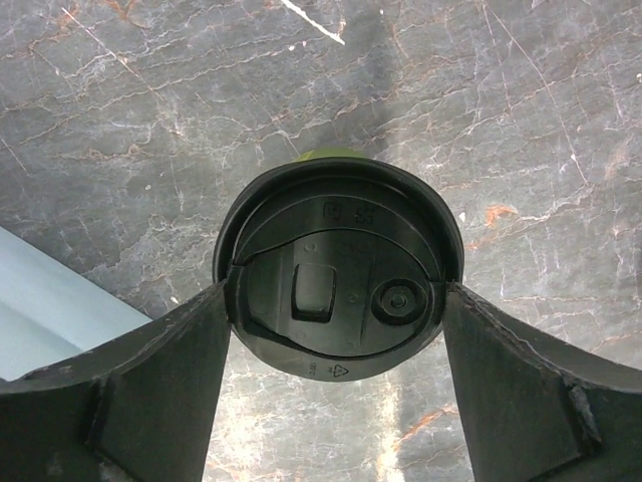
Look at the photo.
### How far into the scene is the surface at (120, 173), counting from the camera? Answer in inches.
10.1

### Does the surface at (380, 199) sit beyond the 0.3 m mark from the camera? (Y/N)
N

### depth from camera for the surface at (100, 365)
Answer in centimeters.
8.0

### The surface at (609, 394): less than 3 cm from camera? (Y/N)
N

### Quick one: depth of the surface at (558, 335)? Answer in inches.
11.6

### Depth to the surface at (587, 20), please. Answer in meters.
0.224

